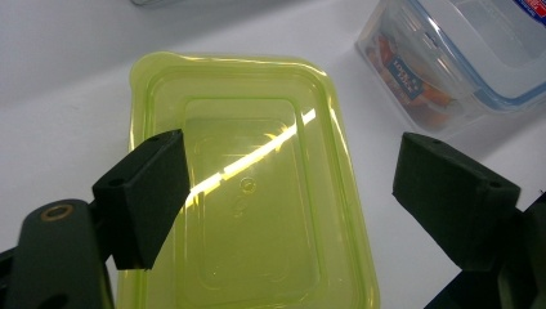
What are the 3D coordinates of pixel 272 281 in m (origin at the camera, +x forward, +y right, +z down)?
(0.163, 0.000, 0.074)

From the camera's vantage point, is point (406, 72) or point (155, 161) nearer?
point (155, 161)

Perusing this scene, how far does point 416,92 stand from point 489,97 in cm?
5.0

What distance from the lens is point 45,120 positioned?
17.5cm

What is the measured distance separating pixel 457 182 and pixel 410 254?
0.134 m

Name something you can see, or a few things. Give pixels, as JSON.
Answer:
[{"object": "container", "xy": [258, 193]}, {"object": "clear box", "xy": [444, 58]}]

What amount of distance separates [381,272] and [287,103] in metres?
0.125

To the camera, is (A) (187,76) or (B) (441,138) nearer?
(A) (187,76)

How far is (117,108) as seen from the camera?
0.613 feet

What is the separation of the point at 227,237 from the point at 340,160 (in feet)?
0.262

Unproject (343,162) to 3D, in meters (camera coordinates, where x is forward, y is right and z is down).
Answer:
(0.149, 0.037, 0.004)

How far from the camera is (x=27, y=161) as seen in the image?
16.5 centimetres

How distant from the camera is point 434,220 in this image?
0.086 meters

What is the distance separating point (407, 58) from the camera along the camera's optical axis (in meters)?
0.198

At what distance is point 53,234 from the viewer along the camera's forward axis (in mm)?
61

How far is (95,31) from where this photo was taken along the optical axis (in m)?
0.204

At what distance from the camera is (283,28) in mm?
240

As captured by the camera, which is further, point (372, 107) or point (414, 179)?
point (372, 107)
